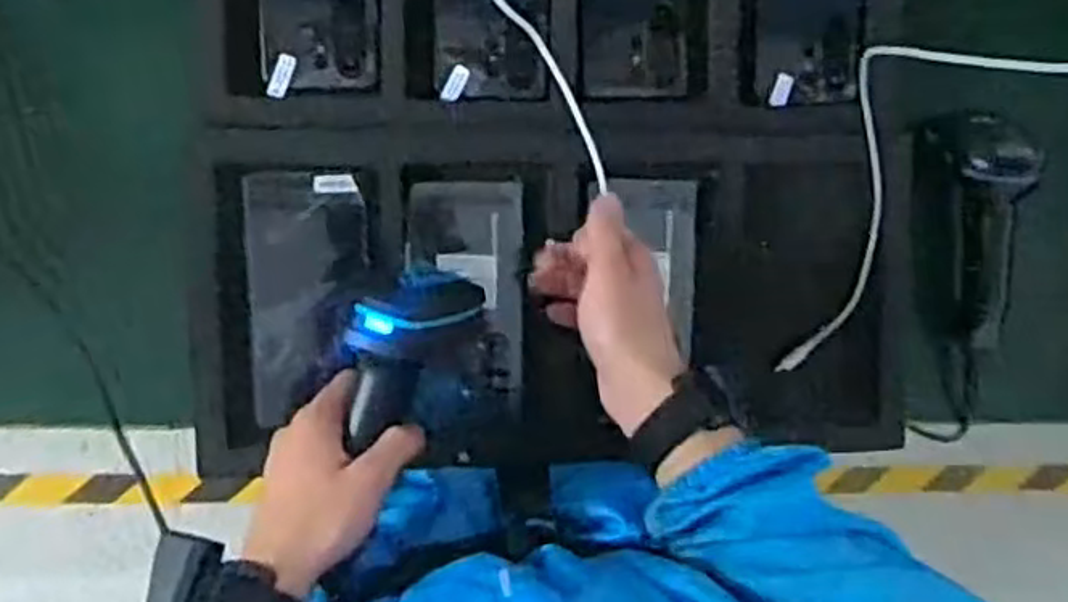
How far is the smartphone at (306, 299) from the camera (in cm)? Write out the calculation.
Edge pixels: (271, 170), (280, 422)
Actual size across the line of sight: about 16.5 cm
Apparent size = sqrt((280 - 271)^2 + (422 - 170)^2) = 252 px
Focal length: about 1020 px
Distance from the camera = focal length * actual size / apparent size = 1020 * 16.5 / 252 = 66.8 cm
